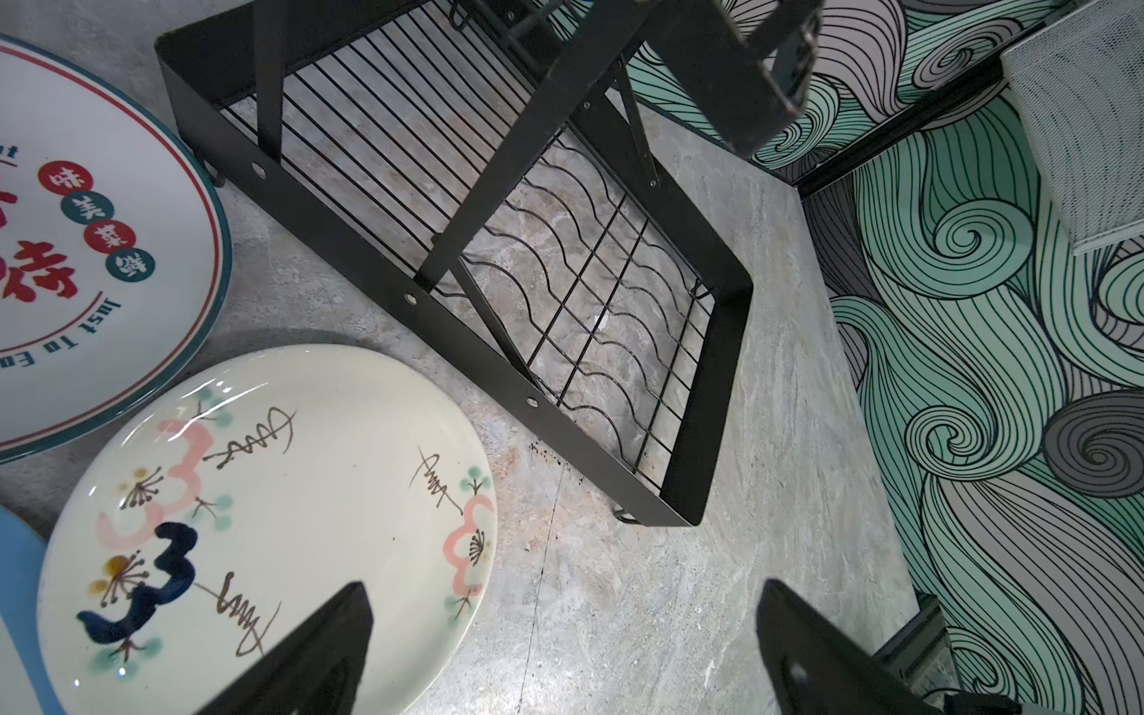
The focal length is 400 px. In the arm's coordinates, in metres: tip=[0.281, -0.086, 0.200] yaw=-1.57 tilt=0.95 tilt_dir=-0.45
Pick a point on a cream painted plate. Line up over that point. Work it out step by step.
Cream painted plate: at (279, 514)
Where the gripper would land: (398, 555)
Error right in the picture ≈ -0.066 m
Error up in the picture ≈ 0.022 m
Picture right, in the arm's axes = (cos(yaw), sin(yaw)) = (cos(-1.57), sin(-1.57)) = (0.001, -1.000)
Picture up, in the arm's axes = (-sin(yaw), cos(yaw)) = (1.000, 0.001)
Move = error right × picture right + error up × picture up = -0.066 × (0.001, -1.000) + 0.022 × (1.000, 0.001) = (0.022, 0.066) m
Target = tip + move = (0.281, -0.086) + (0.022, 0.066) = (0.303, -0.020) m
Length of the move = √(0.022² + 0.066²) = 0.070 m
Lined up before moving (within 0.02 m)? 0.070 ≥ 0.02, so no
